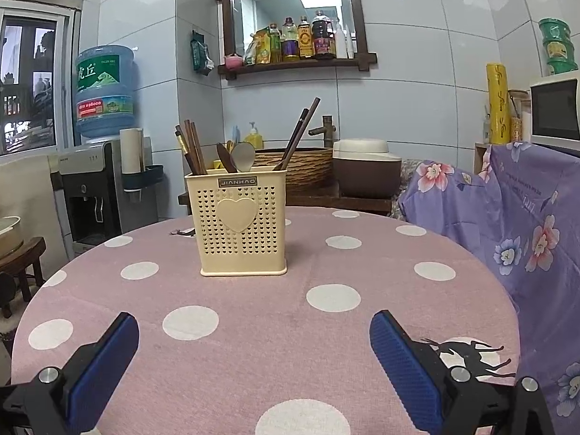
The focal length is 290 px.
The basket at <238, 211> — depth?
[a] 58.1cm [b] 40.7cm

b

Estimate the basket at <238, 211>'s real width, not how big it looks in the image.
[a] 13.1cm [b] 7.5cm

a

